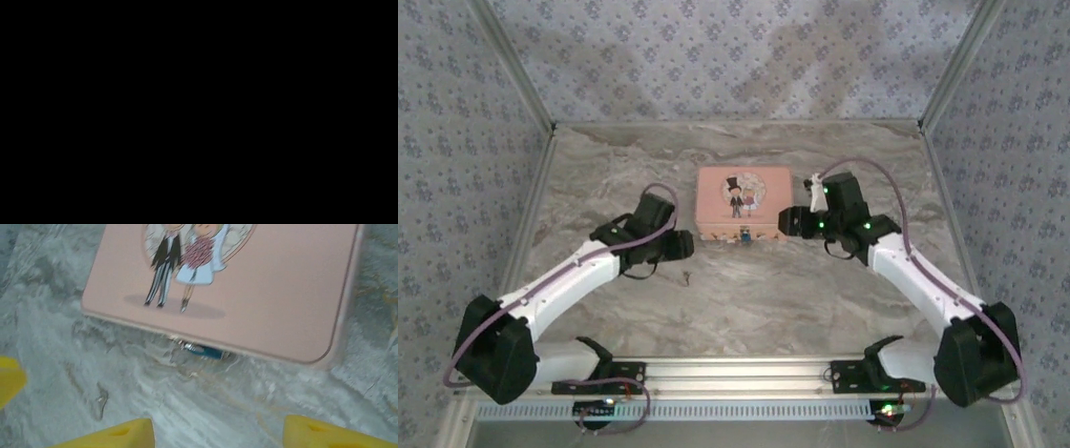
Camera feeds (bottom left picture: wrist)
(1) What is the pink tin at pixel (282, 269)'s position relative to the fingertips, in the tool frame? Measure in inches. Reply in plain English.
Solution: I'd say 1.6 inches to the right, 1.3 inches up and 3.9 inches forward.
